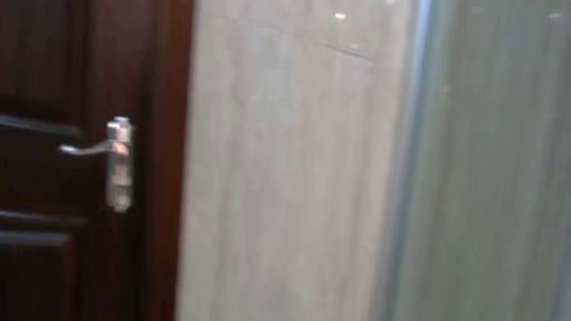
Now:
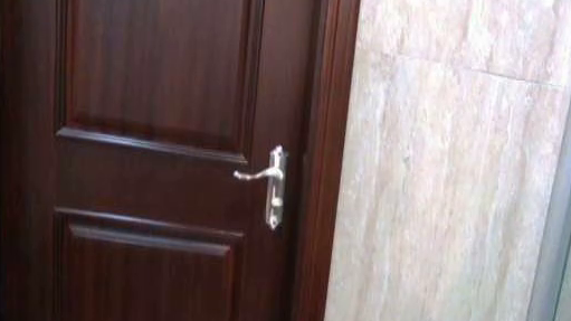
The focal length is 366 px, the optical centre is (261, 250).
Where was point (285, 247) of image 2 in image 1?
[134, 232]
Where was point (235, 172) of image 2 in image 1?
[67, 147]
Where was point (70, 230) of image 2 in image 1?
out of view
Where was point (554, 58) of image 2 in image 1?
[389, 40]
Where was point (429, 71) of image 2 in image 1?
[277, 41]
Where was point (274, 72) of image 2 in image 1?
[110, 30]
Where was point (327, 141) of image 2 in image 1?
[170, 111]
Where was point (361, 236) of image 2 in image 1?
[215, 215]
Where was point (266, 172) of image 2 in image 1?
[105, 147]
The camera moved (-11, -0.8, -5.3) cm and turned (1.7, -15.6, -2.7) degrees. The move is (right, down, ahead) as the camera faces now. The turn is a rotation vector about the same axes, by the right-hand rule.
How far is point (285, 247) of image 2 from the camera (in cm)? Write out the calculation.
Match in image 1: (134, 232)
Lens distortion: small
Without the rotation = (134, 232) rotated by (-1.7, 15.6, 2.7) degrees = (239, 240)
Parallax in x = 239 - 285 = -46 px
Pixels from centre = 239 - 261 = -22 px
Depth = (focal length · move right - pixels from centre · move ahead) / parallax = (366 · (-11) - (-22) · (-5.3)) / (-46) = (-4026 - 116.6) / (-46) = -4142.6 / (-46) = 90.1 cm
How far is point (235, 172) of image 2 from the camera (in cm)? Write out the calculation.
Match in image 1: (67, 147)
Lens distortion: small, but non-square pixels can throw off triangulation
Depth by eye ≈ 88.1 cm
